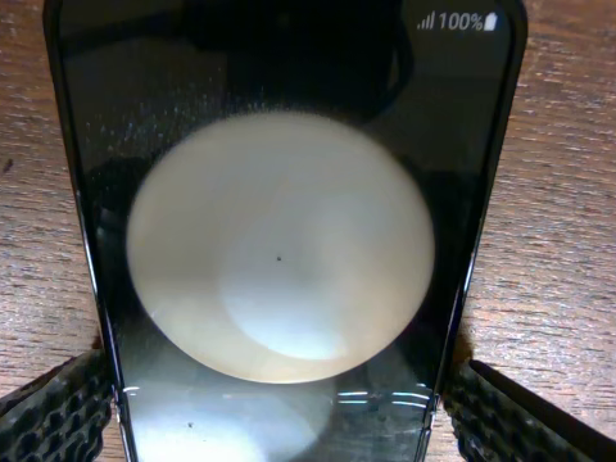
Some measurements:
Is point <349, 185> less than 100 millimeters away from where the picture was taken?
yes
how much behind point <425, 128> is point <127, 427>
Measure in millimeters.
23 millimeters
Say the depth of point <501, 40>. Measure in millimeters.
66 millimeters
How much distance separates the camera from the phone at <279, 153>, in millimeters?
69 millimeters
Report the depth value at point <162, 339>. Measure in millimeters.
83 millimeters
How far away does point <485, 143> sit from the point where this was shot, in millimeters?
73 millimeters
